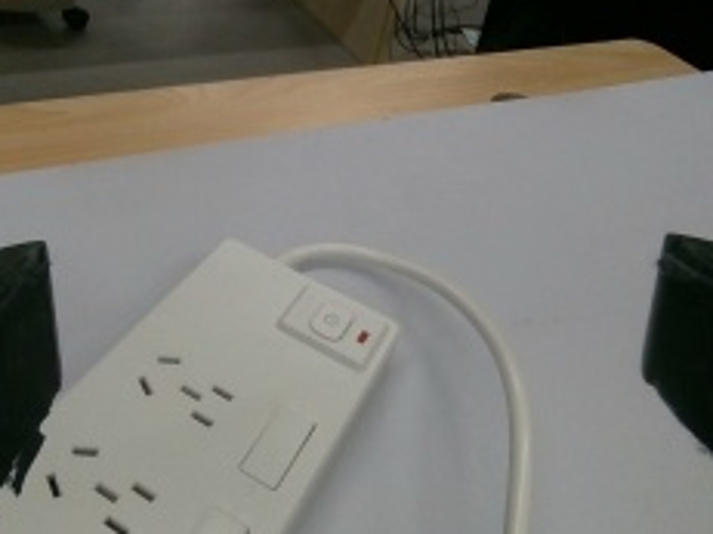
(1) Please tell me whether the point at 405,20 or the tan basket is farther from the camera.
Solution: I can't spot any tan basket.
(2) Judge whether the point at 140,412 lies more than 0.4 meters away from the camera.
Solution: No
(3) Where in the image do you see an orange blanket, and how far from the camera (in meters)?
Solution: I can't see the orange blanket here.
